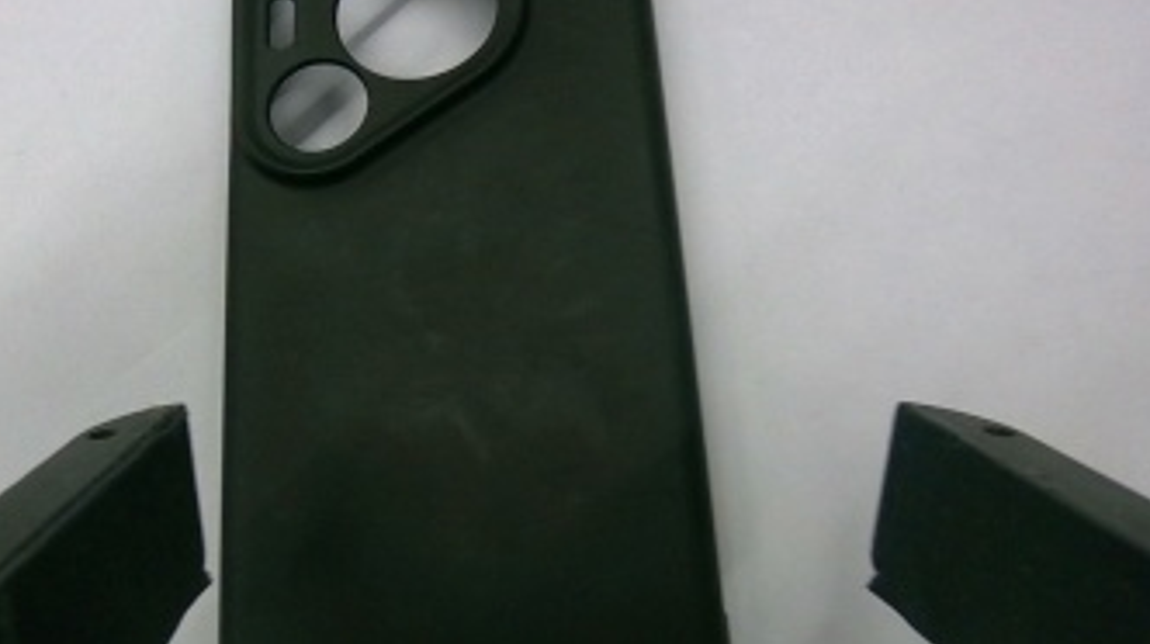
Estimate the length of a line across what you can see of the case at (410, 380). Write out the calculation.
Actual span ≈ 8.0 cm
Opposite edges: (226, 380), (694, 380)
Span in pixels = 694 - 226 = 468 px
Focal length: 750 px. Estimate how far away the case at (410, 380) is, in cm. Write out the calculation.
Distance from the camera = focal length × actual span / span in pixels = 750 × 8.0 / 468 = 12.8 cm
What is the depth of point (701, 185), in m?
0.140
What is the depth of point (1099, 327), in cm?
12.8
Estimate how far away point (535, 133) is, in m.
0.135
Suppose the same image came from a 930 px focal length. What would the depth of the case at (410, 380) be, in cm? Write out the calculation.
Distance from the camera = focal length × actual span / span in pixels = 930 × 8.0 / 468 = 15.9 cm
